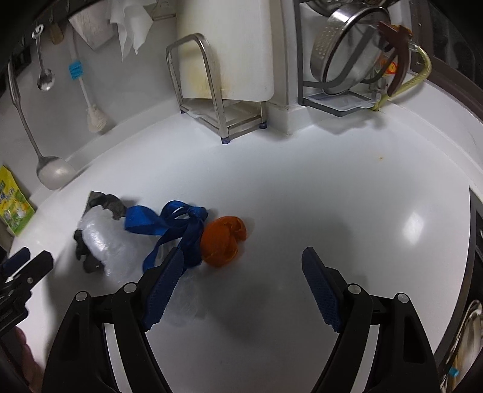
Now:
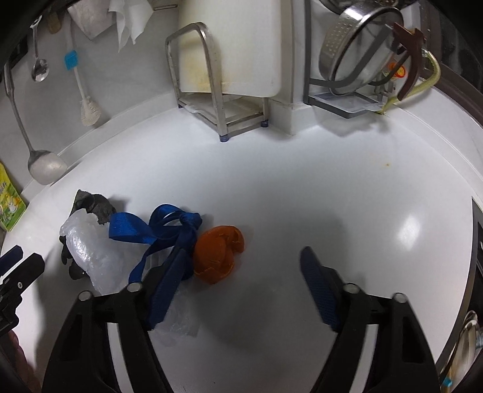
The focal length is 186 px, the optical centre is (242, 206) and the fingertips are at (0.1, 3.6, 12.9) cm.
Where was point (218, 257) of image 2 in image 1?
[223, 243]
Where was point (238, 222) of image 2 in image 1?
[241, 214]
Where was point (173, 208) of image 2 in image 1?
[181, 203]
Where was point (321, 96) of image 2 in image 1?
[315, 97]
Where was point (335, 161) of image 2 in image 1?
[330, 158]
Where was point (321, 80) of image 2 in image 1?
[313, 82]
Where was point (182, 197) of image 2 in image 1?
[189, 194]
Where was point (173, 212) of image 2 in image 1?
[181, 207]
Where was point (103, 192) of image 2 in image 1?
[115, 193]
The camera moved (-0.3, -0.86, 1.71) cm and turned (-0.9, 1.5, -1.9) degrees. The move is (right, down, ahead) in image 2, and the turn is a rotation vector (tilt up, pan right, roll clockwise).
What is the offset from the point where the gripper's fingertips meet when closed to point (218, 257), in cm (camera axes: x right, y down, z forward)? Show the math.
Match in image 1: (223, 243)
Lens distortion: small
With the camera's turn undone = (223, 243) rotated by (0.9, -1.5, 1.9) degrees = (217, 239)
Disparity in y = 239 - 257 = -18 px
Pixels from centre = 239 - 206 = 33 px
Depth = (focal length * move down - pixels from centre * move ahead) / disparity = (186 * (-0.86) - 33 * 1.71) / (-18) = (-159.96 - 56.43) / (-18) = -216.39 / (-18) = 12.0 cm
Right of the camera = (x - centre x) * depth / focal length = (218 - 242) * 12.0 / 186 = -1.5 cm
Down from the camera = (y - centre y) * depth / focal length = (257 - 206) * 12.0 / 186 = 3.3 cm
From the fingertips = (right, down, depth) - fingertips = (-1.5, 3.3, 12.0) - (0.1, 3.6, 12.9) = (-1.6, -0.3, -0.9) cm
Between the fingers? yes
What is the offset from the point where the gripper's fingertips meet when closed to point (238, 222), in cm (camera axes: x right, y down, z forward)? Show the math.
Match in image 1: (241, 214)
Lens distortion: small
With the camera's turn undone = (241, 214) rotated by (0.9, -1.5, 1.9) degrees = (236, 211)
Disparity in y = 211 - 222 = -11 px
Pixels from centre = 211 - 206 = 5 px
Depth = (focal length * move down - pixels from centre * move ahead) / disparity = (186 * (-0.86) - 5 * 1.71) / (-11) = (-159.96 - 8.55) / (-11) = -168.51 / (-11) = 15.3 cm
Right of the camera = (x - centre x) * depth / focal length = (238 - 242) * 15.3 / 186 = -0.3 cm
Down from the camera = (y - centre y) * depth / focal length = (222 - 206) * 15.3 / 186 = 1.3 cm
From the fingertips = (right, down, depth) - fingertips = (-0.3, 1.3, 15.3) - (0.1, 3.6, 12.9) = (-0.4, -2.3, 2.4) cm
Between the fingers? no
